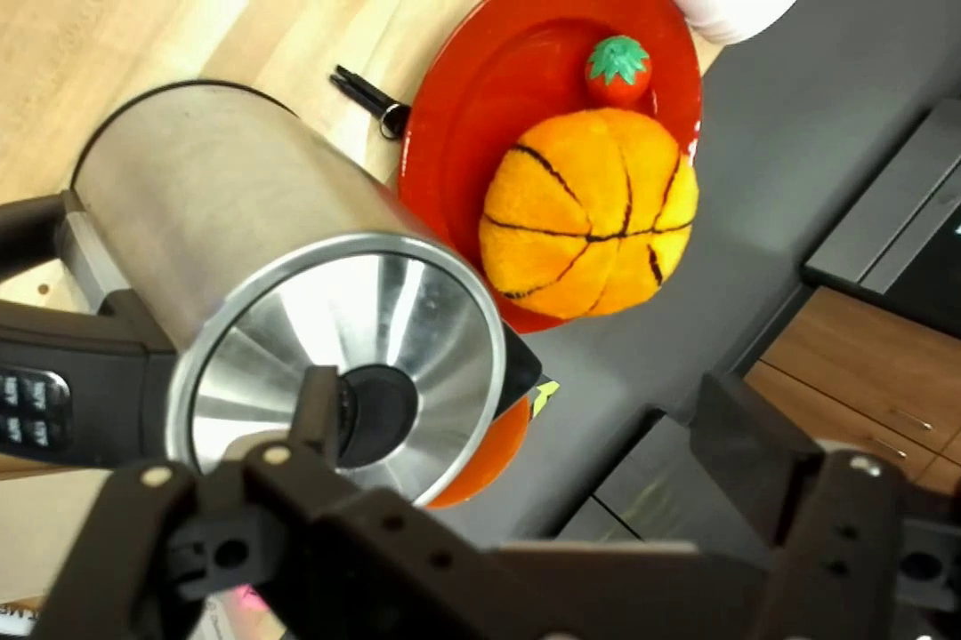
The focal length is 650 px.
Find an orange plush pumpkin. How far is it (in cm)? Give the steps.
Pixel: (595, 212)
Opposite edges: (558, 319), (617, 108)
Apparent size = √((617 − 558)² + (319 − 108)²) = 219 px
Actual size ≈ 14.0 cm
Distance = focal length × actual size ÷ apparent size = 650 × 14.0 ÷ 219 = 41.6 cm
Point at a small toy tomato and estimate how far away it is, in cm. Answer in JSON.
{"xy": [618, 75], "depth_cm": 43.5}
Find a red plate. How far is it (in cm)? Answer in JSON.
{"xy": [452, 115], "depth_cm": 41.8}
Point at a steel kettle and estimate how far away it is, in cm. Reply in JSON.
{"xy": [230, 188], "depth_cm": 22.1}
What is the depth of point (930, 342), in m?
2.416
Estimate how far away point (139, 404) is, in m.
0.183
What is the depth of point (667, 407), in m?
2.701
